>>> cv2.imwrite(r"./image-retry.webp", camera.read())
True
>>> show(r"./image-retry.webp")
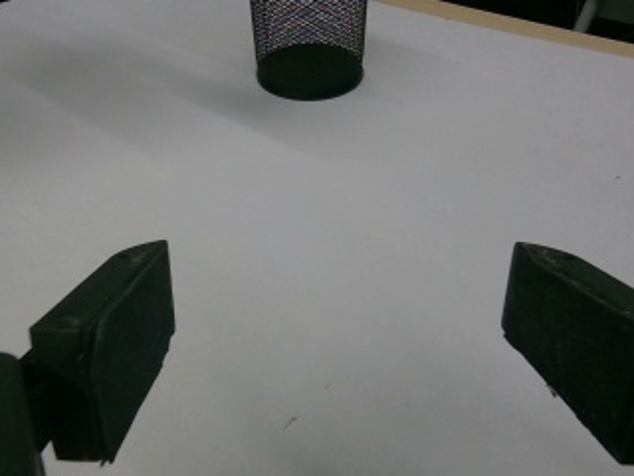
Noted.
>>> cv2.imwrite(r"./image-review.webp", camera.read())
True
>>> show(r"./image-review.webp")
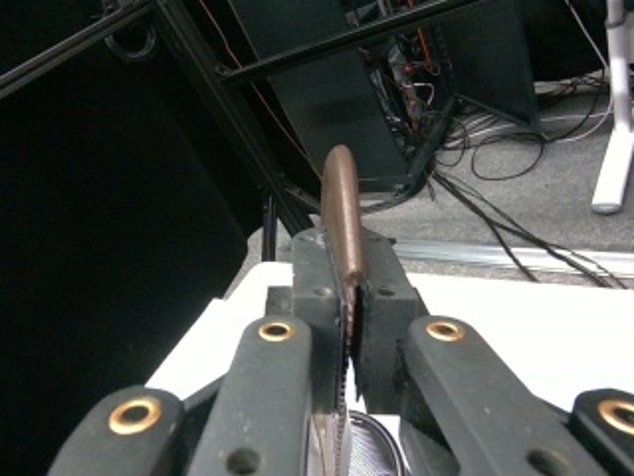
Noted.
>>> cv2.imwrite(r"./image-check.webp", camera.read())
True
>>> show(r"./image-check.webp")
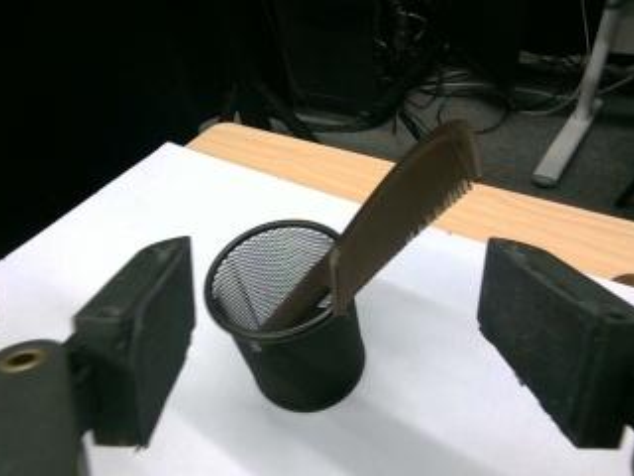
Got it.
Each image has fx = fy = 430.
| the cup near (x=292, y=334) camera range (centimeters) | 21.8 |
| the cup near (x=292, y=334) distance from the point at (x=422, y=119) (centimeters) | 159.3 |
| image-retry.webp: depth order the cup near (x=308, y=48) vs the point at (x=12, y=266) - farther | cup near (x=308, y=48) |
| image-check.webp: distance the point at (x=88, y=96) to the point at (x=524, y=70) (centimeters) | 164.2 |
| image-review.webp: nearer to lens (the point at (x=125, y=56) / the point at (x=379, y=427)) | point at (x=379, y=427) |
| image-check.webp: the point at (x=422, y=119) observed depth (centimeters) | 167.1 |
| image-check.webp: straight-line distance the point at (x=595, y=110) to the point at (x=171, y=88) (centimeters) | 144.1 |
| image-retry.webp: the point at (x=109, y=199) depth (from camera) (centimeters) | 23.9 |
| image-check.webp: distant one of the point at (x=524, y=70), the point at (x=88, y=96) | point at (x=524, y=70) |
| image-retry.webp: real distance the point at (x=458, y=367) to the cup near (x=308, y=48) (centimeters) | 21.9 |
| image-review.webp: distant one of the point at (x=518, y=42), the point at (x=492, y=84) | point at (x=492, y=84) |
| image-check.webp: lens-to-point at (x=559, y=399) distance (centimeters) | 7.7 |
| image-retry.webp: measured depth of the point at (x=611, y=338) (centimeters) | 7.0 |
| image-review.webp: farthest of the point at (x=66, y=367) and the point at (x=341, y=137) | point at (x=341, y=137) |
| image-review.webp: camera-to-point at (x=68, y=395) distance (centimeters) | 111.6 |
